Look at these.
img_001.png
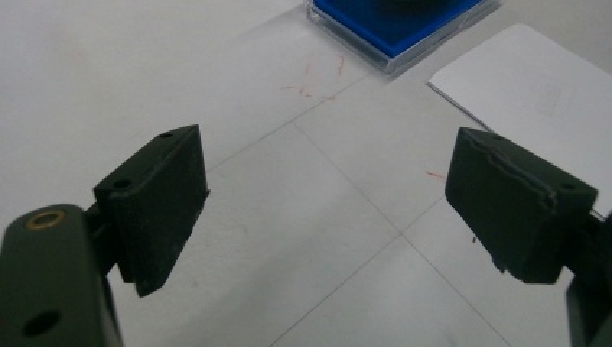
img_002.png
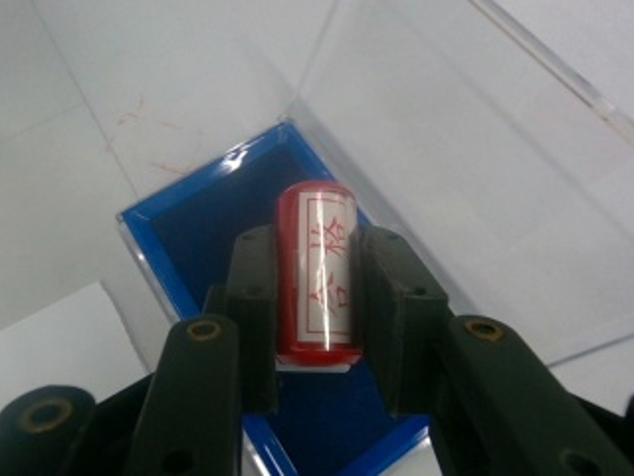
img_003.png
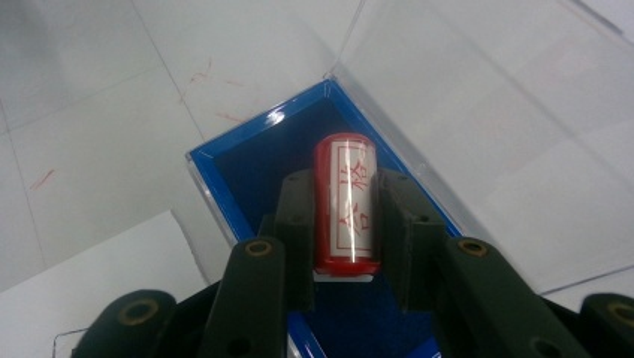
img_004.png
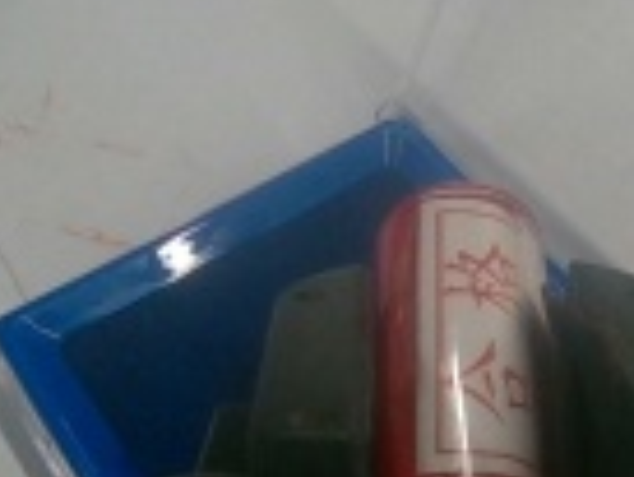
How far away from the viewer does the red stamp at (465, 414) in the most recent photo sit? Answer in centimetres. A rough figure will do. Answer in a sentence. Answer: In camera coordinates, the red stamp at (465, 414) in the most recent photo has a depth of 9cm.
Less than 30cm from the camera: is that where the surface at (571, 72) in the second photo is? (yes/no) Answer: yes
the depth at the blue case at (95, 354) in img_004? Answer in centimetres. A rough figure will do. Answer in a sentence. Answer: Along the camera's viewing axis, the blue case at (95, 354) in img_004 is 16cm out.
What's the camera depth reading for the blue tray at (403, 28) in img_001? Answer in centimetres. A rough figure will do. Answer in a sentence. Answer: The blue tray at (403, 28) in img_001 appears at a camera distance of 22cm.
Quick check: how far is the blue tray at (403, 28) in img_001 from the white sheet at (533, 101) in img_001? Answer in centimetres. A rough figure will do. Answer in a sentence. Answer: The segment joining the blue tray at (403, 28) in img_001 and the white sheet at (533, 101) in img_001 has a length of 10cm.
